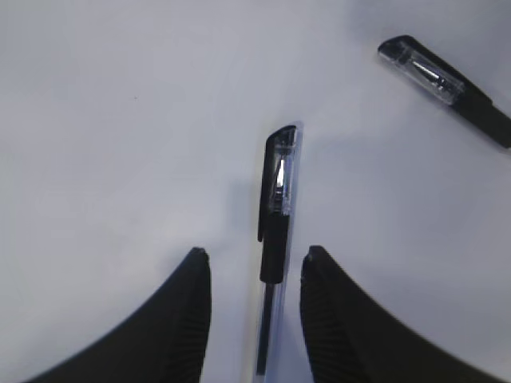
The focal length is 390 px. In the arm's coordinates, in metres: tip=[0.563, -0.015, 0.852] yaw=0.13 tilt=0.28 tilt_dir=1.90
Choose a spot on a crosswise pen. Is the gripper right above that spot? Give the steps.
Crosswise pen: pixel (276, 215)
Where the gripper would land: (257, 217)
Offset right in the image ~ 0.008 m
Offset up in the image ~ 0.001 m
Image right, in the arm's axes = (cos(yaw), sin(yaw)) = (cos(0.13), sin(0.13)) = (0.992, 0.130)
Image up, in the arm's axes = (-sin(yaw), cos(yaw)) = (-0.130, 0.992)
Move = offset right * image right + offset up * image up = 0.008 * (0.992, 0.130) + 0.001 * (-0.130, 0.992) = (0.008, 0.002) m
Target = tip + move = (0.563, -0.015) + (0.008, 0.002) = (0.571, -0.013) m
Distance to move = sqrt(0.008**2 + 0.002**2) = 0.008 m
Lined up (within 0.02 m)? 0.008 < 0.02, so yes
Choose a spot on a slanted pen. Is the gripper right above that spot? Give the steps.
Slanted pen: pixel (447, 80)
Where the gripper would land: (257, 217)
Offset right in the image ~ 0.078 m
Offset up in the image ~ 0.057 m
Image right, in the arm's axes = (cos(yaw), sin(yaw)) = (cos(0.13), sin(0.13)) = (0.992, 0.130)
Image up, in the arm's axes = (-sin(yaw), cos(yaw)) = (-0.130, 0.992)
Move = offset right * image right + offset up * image up = 0.078 * (0.992, 0.130) + 0.057 * (-0.130, 0.992) = (0.070, 0.067) m
Target = tip + move = (0.563, -0.015) + (0.070, 0.067) = (0.633, 0.052) m
Distance to move = sqrt(0.070**2 + 0.067**2) = 0.097 m
Lined up (within 0.02 m)? 0.097 >= 0.02, so no
